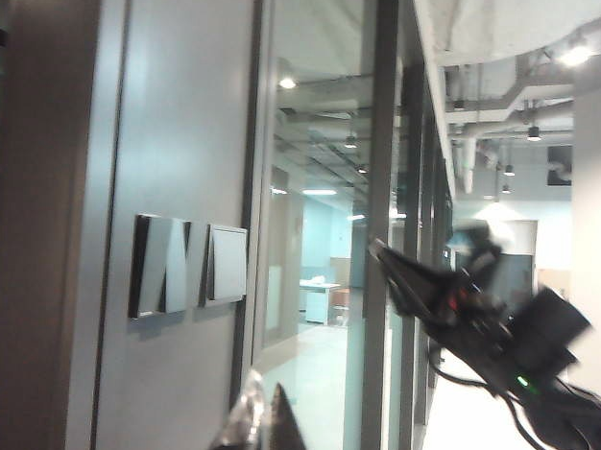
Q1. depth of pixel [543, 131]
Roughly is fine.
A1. approx. 442 cm

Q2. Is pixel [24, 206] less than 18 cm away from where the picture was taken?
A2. no

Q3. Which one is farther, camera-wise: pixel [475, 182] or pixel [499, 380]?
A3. pixel [475, 182]

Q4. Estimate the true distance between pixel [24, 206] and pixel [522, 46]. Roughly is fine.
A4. approx. 289 cm

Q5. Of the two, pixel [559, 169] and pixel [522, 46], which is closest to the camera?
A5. pixel [522, 46]

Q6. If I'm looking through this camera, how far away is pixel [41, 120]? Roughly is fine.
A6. approx. 33 cm

